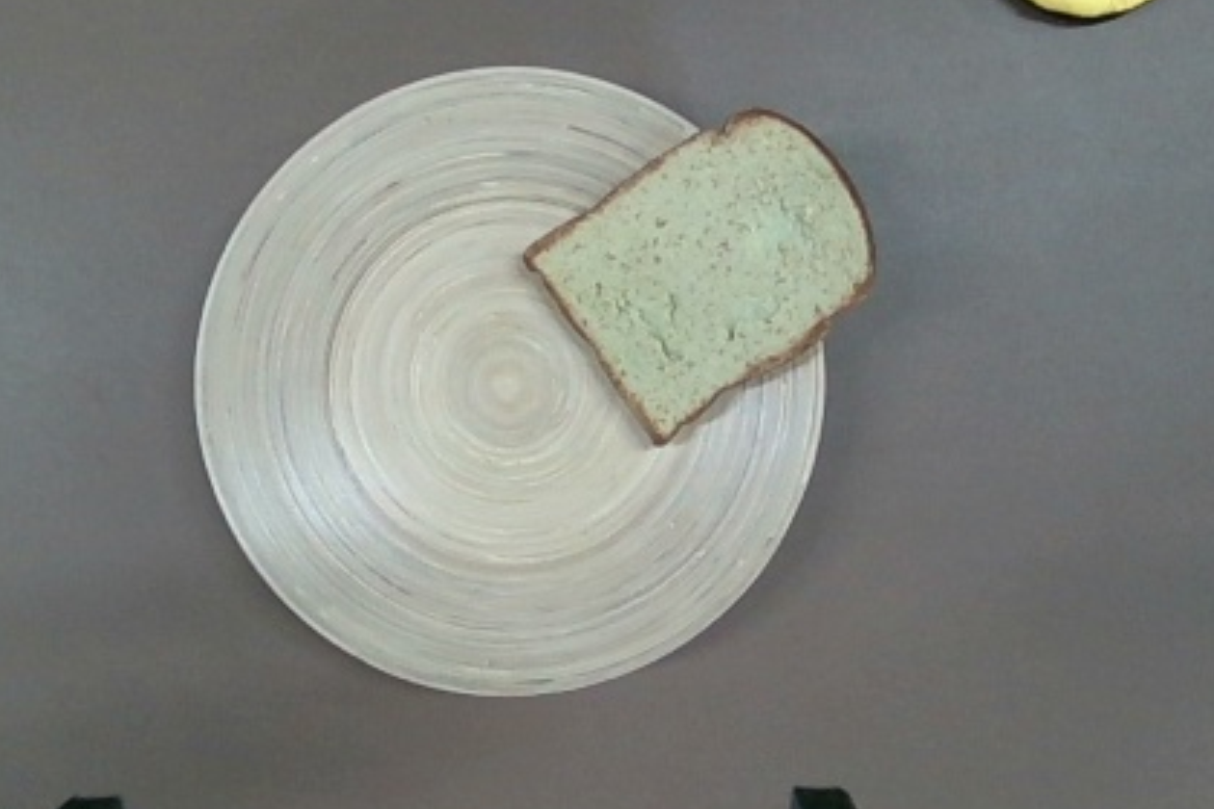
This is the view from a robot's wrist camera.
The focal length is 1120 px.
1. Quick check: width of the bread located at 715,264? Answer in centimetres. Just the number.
13.9
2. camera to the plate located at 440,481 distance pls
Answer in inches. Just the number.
22.4
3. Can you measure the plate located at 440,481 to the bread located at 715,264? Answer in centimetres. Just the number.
17.5
